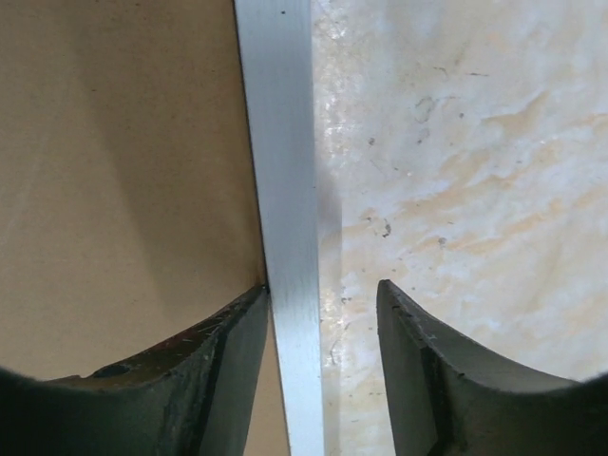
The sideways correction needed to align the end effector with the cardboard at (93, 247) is 0.07 m left.
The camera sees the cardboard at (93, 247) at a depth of 0.12 m.
